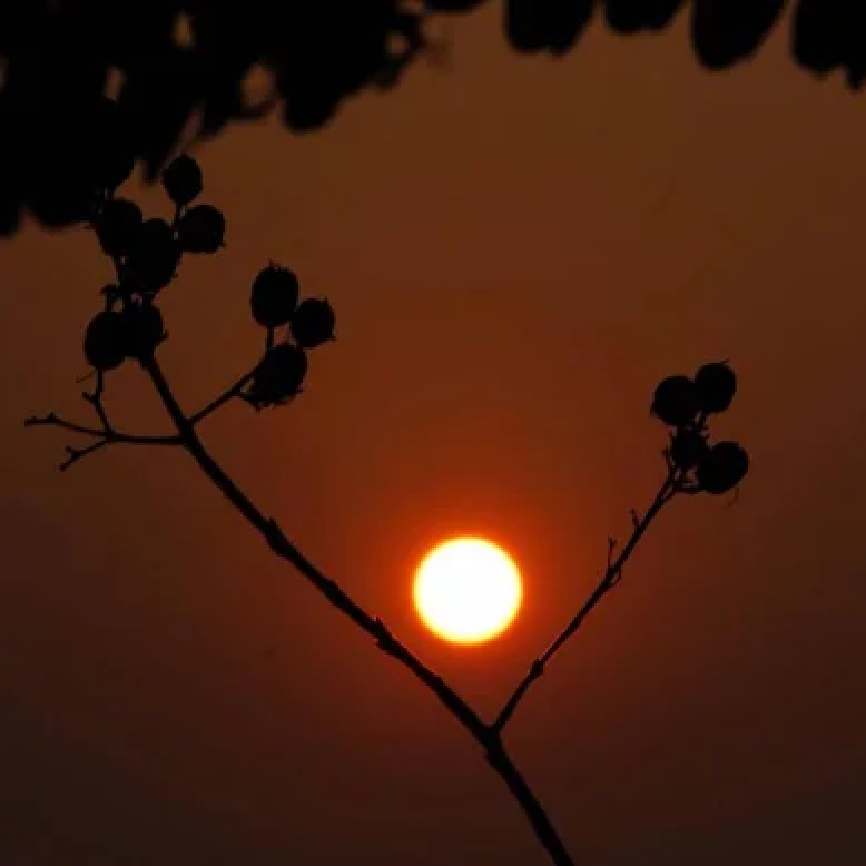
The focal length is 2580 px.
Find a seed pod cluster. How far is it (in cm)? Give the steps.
Pixel: (156, 237)
Edge pixels: (114, 292), (203, 188)
Size in pixels = √((203 − 114)² + (292 − 188)²) = 137 px
Real size ≈ 3.1 cm
Depth = focal length × real size / size in pixels = 2580 × 3.1 / 137 = 58.4 cm
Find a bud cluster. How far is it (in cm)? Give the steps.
Pixel: (695, 430)
Edge pixels: (691, 377), (713, 493)
Size in pixels = √((713 − 691)² + (493 − 377)²) = 118 px
Real size ≈ 2.8 cm
Depth = focal length × real size / size in pixels = 2580 × 2.8 / 118 = 61.2 cm
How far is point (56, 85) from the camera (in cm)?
46.9
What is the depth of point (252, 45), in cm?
46.9
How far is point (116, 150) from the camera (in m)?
0.481
